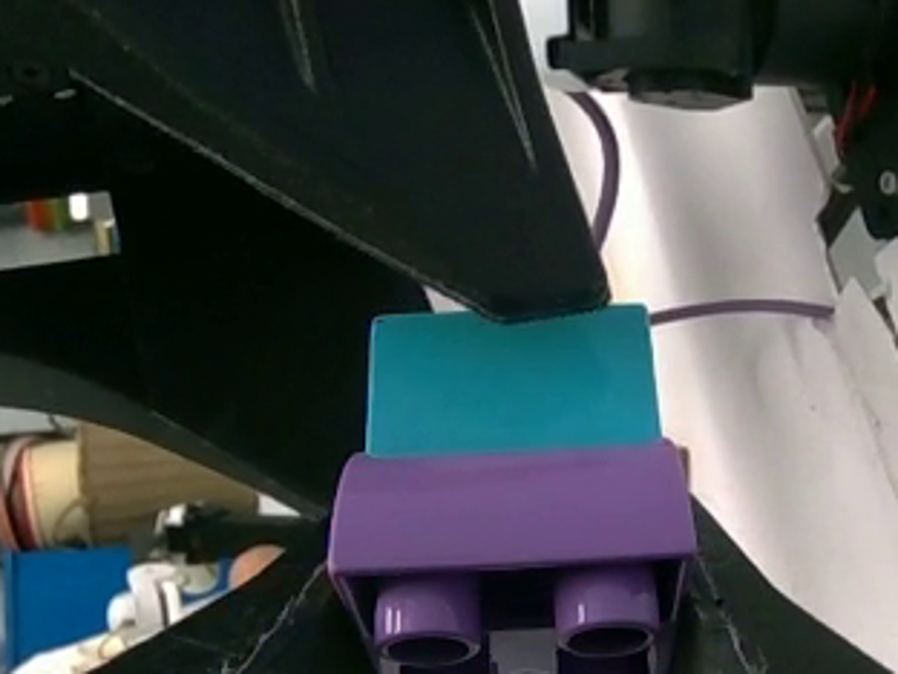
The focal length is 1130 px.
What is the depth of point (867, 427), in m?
0.56
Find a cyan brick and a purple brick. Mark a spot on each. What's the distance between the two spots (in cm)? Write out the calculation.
Cyan brick: pixel (508, 384), depth ~ 12.5 cm
Purple brick: pixel (508, 537), depth ~ 10.6 cm
Gap across the image ~ 1.4 cm
Depth gap = 12.5 - 10.6 = 1.9 cm
Distance = sqrt(gap across the image**2 + depth gap**2) = sqrt(1.4**2 + 1.9**2) = 2.4 cm
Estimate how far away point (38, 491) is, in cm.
229.3
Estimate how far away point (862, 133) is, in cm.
52.2
